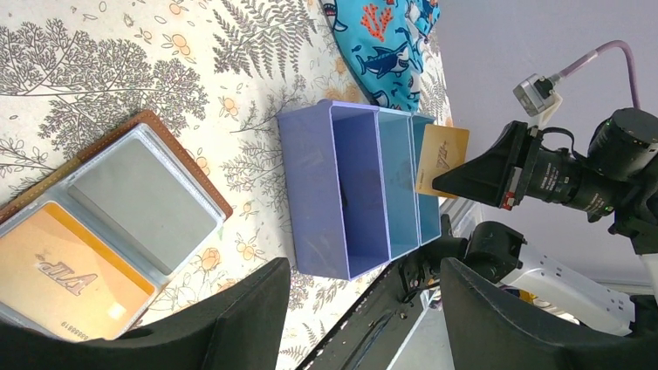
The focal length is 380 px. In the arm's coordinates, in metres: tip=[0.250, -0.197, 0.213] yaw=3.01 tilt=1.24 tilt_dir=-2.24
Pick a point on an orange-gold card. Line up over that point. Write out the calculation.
Orange-gold card: at (70, 277)
Spot straight below the gripper: (138, 252)
Error right in the picture ≈ -0.037 m
Error up in the picture ≈ -0.015 m
Picture right, in the arm's axes = (cos(yaw), sin(yaw)) = (cos(3.01), sin(3.01)) = (-0.991, 0.131)
Picture up, in the arm's axes = (-sin(yaw), cos(yaw)) = (-0.131, -0.991)
Move = error right × picture right + error up × picture up = -0.037 × (-0.991, 0.131) + (-0.015) × (-0.131, -0.991) = (0.039, 0.010) m
Goal = tip + move = (0.250, -0.197) + (0.039, 0.010) = (0.289, -0.187) m
Distance to move = √(0.039² + 0.010²) = 0.040 m
Lined up to begin with (within 0.02 m)? 0.040 ≥ 0.02, so no
